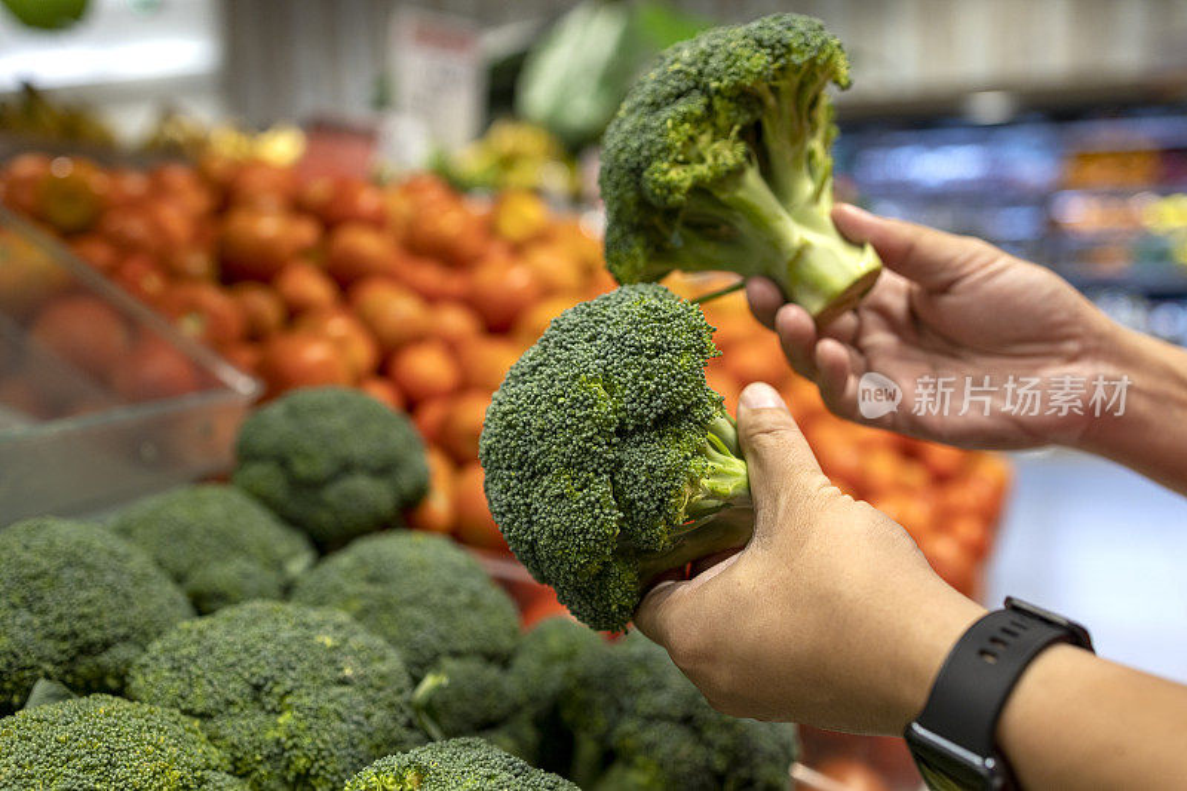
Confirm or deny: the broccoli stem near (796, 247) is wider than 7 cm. No
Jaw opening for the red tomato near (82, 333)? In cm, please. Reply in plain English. Around 5.9 cm across.
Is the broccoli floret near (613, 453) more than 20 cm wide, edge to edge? No
